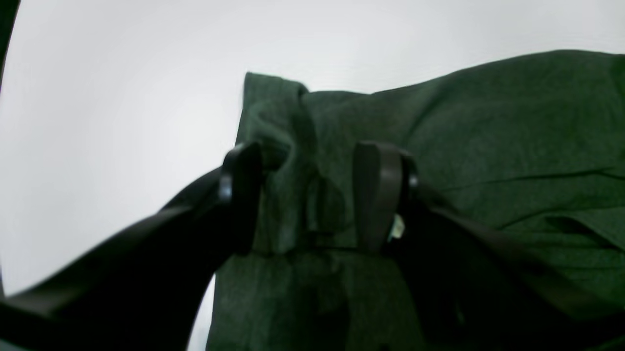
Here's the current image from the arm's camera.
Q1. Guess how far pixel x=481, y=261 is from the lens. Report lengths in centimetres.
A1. Approx. 6.1 cm

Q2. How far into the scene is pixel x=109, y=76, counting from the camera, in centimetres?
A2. Approx. 15.2 cm

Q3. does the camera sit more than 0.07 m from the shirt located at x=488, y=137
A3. Yep

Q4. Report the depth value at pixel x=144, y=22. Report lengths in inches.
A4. Approx. 6.2 in

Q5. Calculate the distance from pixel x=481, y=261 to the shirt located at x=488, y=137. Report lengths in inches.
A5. Approx. 4.5 in

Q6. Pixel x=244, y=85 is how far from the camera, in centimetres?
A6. Approx. 14.6 cm

